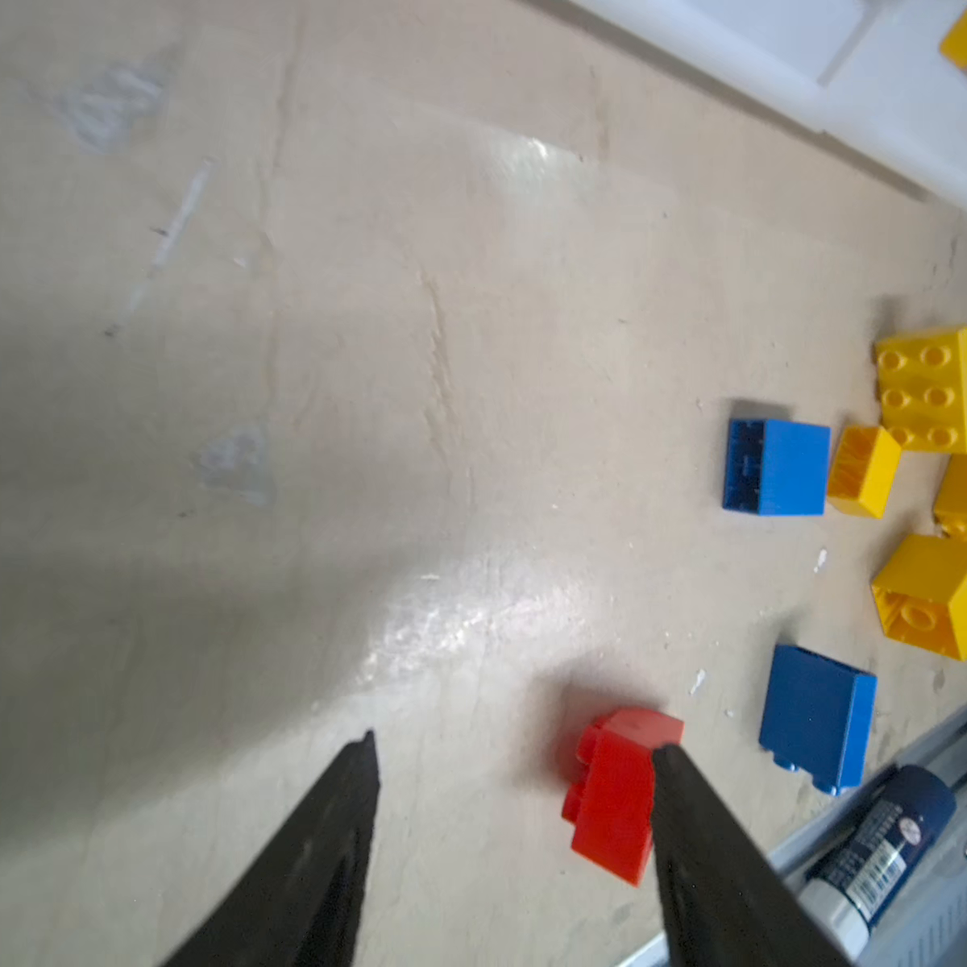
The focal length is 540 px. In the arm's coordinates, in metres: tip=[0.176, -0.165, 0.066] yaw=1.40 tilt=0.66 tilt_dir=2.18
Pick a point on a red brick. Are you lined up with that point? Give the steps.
Red brick: at (614, 796)
Spot straight below the gripper: (405, 670)
Gap right in the picture ≈ 0.050 m
Gap up in the picture ≈ -0.034 m
Picture right, in the arm's axes = (cos(yaw), sin(yaw)) = (cos(1.40), sin(1.40)) = (0.170, 0.985)
Picture up, in the arm's axes = (-sin(yaw), cos(yaw)) = (-0.985, 0.170)
Move = gap right × picture right + gap up × picture up = 0.050 × (0.170, 0.985) + (-0.034) × (-0.985, 0.170) = (0.042, 0.043) m
Target = tip + move = (0.176, -0.165) + (0.042, 0.043) = (0.218, -0.122) m
Length of the move = √(0.042² + 0.043²) = 0.060 m
Lined up (within 0.02 m)? 0.060 ≥ 0.02, so no
